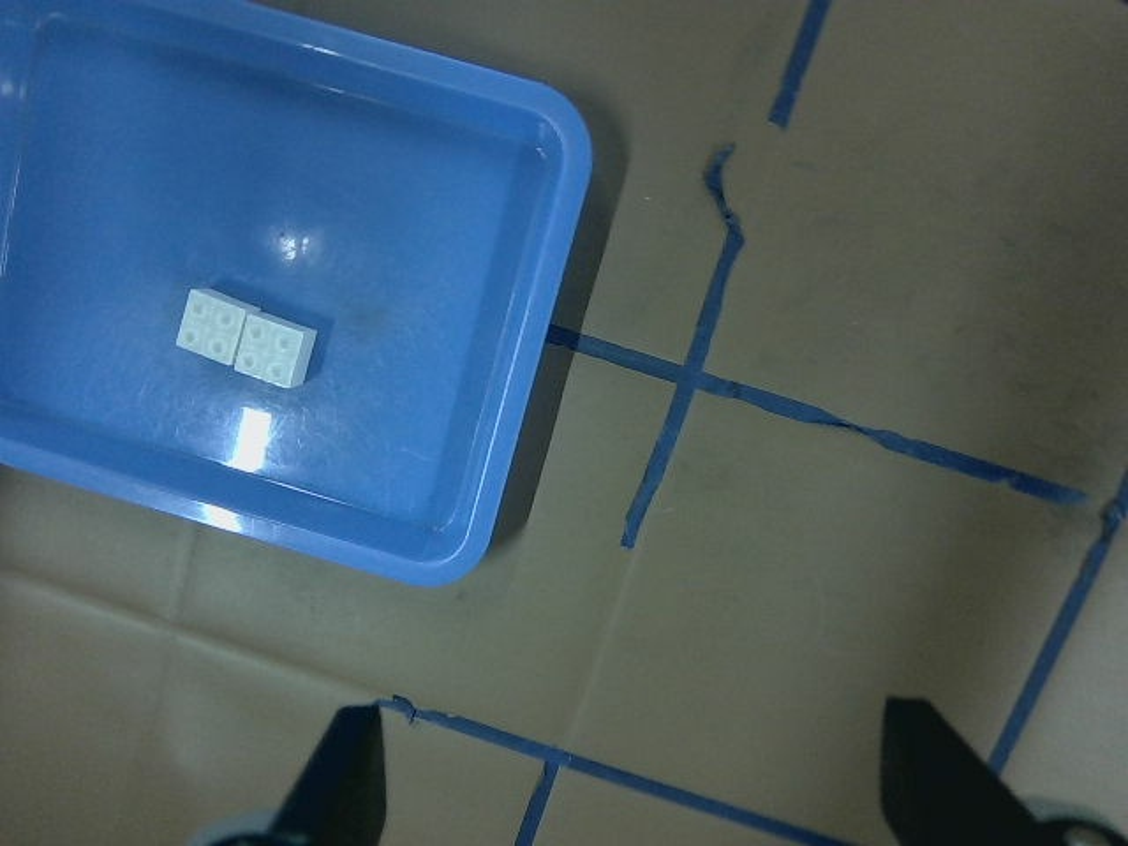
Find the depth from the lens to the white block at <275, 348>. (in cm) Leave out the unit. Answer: 44.0
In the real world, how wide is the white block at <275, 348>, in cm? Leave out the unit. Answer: 3.6
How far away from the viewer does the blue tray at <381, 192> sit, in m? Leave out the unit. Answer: 0.439
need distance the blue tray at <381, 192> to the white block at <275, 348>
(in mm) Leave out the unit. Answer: 101
